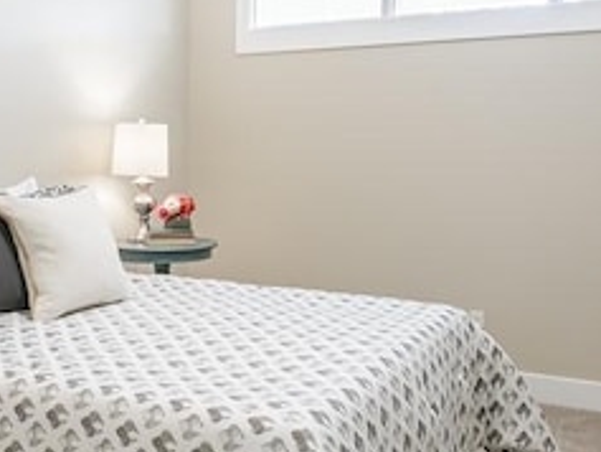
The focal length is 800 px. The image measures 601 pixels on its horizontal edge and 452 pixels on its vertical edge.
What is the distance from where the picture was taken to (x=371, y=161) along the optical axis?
407cm

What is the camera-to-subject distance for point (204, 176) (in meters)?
4.48

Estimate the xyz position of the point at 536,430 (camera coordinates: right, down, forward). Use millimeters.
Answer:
(710, 615, 2603)

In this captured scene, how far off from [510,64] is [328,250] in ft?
4.20

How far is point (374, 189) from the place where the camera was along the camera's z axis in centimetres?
408

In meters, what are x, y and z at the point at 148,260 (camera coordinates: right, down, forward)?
(-0.67, 0.14, 3.47)

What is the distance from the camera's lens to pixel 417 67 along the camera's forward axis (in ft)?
12.9

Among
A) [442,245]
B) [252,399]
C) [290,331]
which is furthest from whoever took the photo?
[442,245]

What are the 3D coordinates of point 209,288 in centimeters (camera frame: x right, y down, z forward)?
(-33, 21, 285)

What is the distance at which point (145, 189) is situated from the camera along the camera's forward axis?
394 centimetres

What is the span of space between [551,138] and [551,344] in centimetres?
93

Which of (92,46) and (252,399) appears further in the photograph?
(92,46)

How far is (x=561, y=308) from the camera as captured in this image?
3779 millimetres

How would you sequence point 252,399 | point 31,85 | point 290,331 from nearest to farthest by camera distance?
point 252,399 < point 290,331 < point 31,85

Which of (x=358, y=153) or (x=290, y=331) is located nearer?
(x=290, y=331)

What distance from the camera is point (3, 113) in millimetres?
3198

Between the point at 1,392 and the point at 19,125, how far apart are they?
1.84 metres

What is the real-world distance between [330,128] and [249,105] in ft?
1.62

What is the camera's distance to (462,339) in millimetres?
2454

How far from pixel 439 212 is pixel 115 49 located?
178cm

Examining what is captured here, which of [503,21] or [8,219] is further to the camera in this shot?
[503,21]

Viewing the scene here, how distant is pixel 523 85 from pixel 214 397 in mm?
2629

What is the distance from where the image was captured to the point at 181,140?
444 cm
